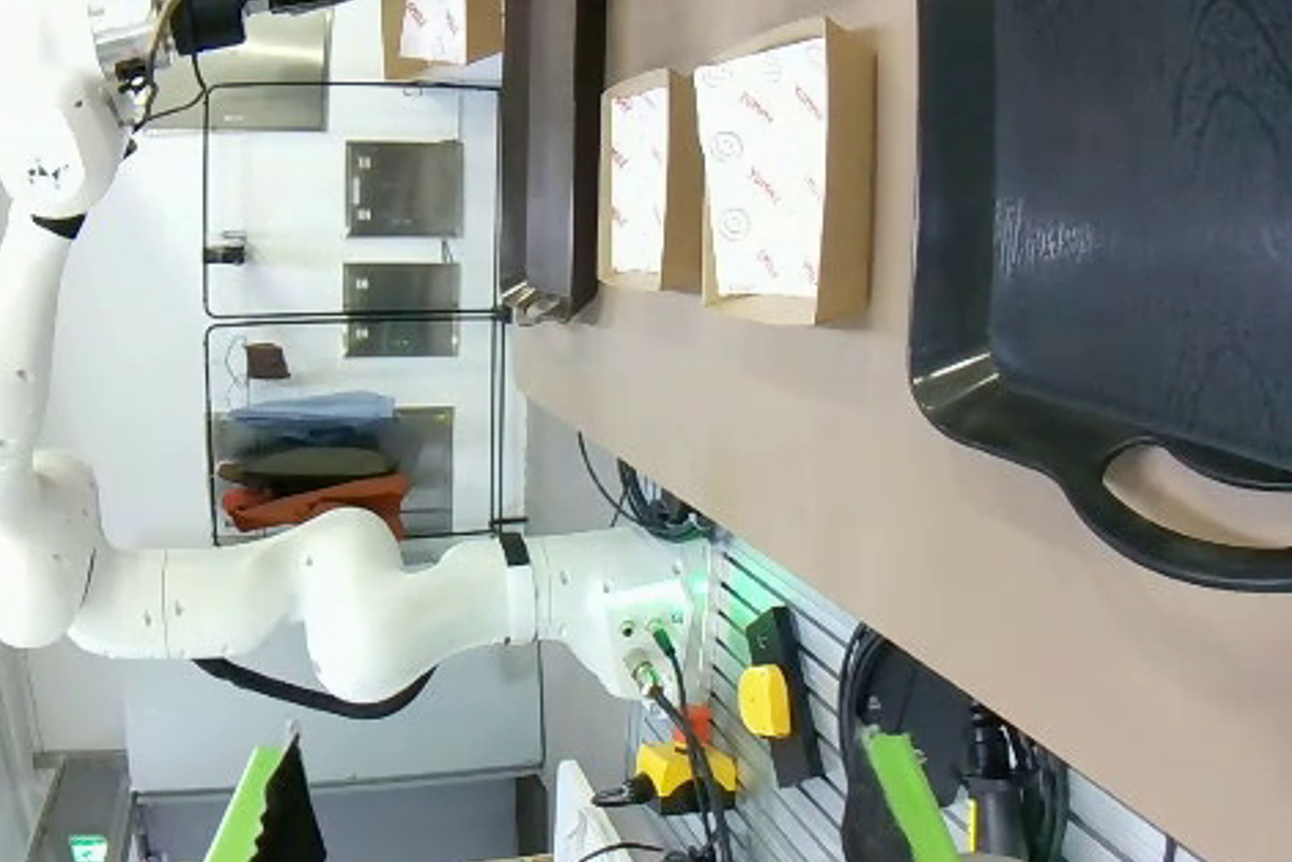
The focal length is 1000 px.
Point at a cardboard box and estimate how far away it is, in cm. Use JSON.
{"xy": [659, 248], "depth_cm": 61.8}
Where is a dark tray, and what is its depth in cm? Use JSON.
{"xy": [1172, 242], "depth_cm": 26.1}
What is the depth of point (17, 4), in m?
0.564
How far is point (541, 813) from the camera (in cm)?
481.2
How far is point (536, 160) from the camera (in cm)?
99.8
